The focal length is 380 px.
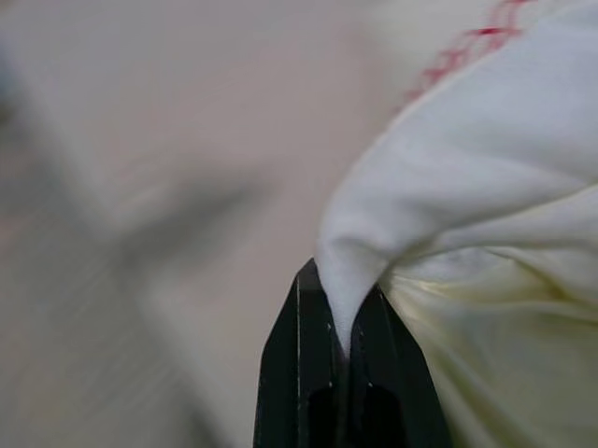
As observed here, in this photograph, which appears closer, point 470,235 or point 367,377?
point 367,377

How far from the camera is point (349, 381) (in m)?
0.070

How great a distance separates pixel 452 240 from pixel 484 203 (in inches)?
0.56

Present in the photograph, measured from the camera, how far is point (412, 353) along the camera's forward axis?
70mm

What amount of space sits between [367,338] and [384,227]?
0.023 metres

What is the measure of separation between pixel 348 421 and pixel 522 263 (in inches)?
2.32

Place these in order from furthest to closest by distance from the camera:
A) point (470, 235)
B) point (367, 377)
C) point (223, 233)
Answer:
point (223, 233)
point (470, 235)
point (367, 377)

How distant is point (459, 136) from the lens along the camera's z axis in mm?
79

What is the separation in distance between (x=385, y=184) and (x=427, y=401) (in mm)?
42

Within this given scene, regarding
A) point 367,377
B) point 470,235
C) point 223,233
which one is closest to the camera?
point 367,377

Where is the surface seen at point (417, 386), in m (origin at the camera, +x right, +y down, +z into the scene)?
(0.021, 0.029, 0.066)

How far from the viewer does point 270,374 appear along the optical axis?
0.069 meters

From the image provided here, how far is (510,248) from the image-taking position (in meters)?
0.092

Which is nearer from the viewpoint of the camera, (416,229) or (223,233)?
(416,229)

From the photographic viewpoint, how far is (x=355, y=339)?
0.238 ft

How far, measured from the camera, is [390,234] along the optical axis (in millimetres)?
81

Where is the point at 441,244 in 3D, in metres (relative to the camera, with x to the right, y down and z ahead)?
(0.035, 0.006, 0.093)

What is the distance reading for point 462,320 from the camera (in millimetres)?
97

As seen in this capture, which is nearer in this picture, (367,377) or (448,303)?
(367,377)

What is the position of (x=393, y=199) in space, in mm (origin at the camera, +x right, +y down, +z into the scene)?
(20, -4, 81)

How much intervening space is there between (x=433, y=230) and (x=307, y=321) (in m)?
0.034

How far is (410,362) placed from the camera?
6.9 cm

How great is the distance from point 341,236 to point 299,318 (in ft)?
0.062
